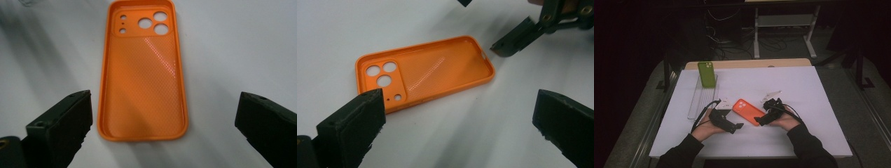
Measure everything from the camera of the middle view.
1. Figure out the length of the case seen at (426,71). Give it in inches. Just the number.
6
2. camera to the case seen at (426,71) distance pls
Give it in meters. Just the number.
0.19
